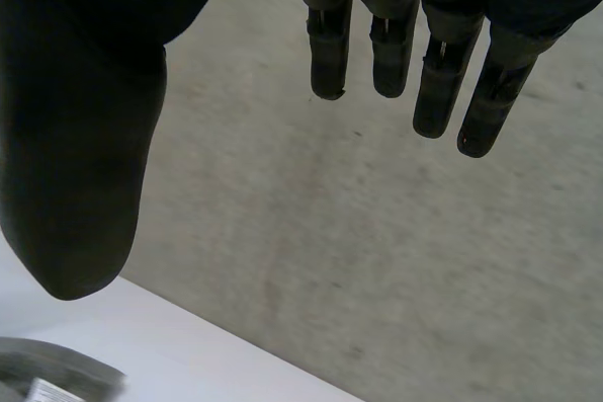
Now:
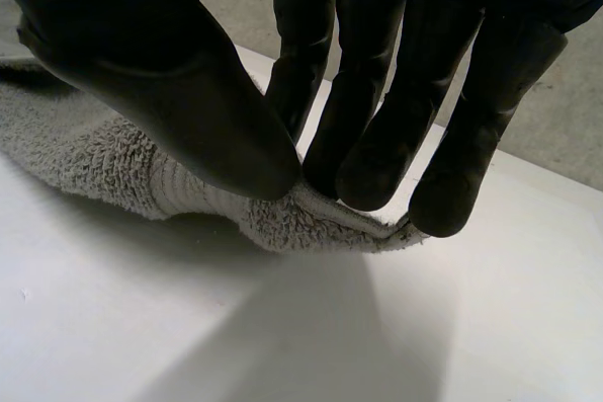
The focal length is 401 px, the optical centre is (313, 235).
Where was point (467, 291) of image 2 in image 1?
out of view
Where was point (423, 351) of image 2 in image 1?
out of view
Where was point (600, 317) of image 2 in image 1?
out of view
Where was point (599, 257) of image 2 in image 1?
out of view
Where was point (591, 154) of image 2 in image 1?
out of view
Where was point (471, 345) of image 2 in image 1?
out of view
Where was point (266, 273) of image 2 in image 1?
out of view
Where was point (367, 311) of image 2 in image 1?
out of view
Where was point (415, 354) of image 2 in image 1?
out of view
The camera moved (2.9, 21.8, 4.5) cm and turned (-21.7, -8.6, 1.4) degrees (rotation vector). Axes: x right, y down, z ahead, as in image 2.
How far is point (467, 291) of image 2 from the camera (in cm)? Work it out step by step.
Match in image 1: out of view, so can't triangulate
Estimated depth ≈ 33.7 cm
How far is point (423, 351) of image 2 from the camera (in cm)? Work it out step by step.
Match in image 1: out of view, so can't triangulate
Estimated depth ≈ 27.5 cm
